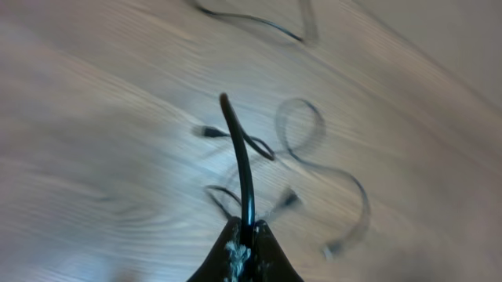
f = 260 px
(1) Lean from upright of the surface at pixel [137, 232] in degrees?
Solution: 90 deg
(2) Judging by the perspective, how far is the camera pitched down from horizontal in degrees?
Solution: 71 deg
